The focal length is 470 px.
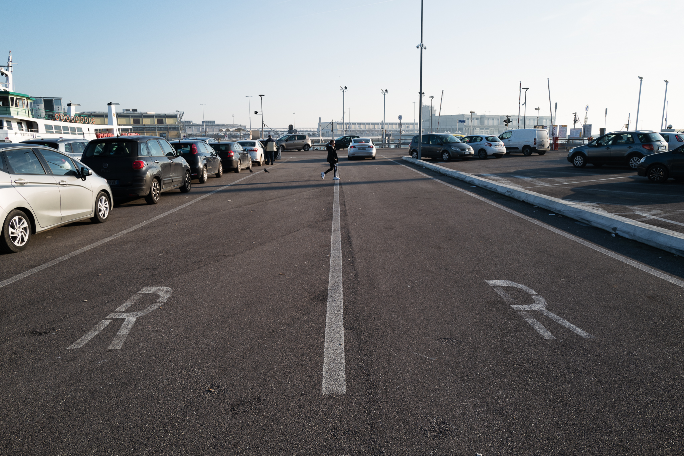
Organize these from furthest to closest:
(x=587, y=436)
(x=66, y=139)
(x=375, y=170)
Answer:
1. (x=375, y=170)
2. (x=66, y=139)
3. (x=587, y=436)

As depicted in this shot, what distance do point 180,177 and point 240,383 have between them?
466 inches

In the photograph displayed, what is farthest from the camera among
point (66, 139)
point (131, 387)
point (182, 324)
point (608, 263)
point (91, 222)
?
point (66, 139)

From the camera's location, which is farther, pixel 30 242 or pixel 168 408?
pixel 30 242

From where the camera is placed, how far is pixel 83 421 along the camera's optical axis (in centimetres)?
285

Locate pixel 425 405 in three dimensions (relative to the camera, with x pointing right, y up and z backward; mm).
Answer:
(539, -1138, -3000)

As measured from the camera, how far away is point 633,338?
397 cm

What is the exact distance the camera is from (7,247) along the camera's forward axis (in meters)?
6.80

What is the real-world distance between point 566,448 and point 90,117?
53129 millimetres

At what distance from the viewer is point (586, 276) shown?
18.9ft

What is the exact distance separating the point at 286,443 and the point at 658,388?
2.51 m

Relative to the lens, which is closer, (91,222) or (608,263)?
(608,263)

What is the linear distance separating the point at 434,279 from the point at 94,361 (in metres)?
3.67

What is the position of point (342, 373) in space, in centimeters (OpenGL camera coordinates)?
(0, -106, -341)

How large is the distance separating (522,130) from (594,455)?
34.6 meters

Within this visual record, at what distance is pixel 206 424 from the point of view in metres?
2.81

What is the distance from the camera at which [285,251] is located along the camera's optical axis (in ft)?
23.1

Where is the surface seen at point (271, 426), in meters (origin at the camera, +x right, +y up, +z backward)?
(-0.42, -1.18, -2.79)

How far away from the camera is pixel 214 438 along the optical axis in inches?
106

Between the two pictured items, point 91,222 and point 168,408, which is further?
point 91,222

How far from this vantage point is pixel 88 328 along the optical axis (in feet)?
13.8

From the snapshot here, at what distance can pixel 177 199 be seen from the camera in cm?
1338

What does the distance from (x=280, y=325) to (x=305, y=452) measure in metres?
1.80
